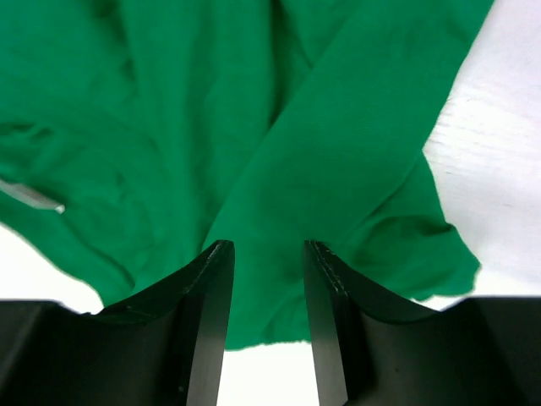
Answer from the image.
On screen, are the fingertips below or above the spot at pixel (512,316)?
above
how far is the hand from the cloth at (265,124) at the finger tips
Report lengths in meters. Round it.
0.06
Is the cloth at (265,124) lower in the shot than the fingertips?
no
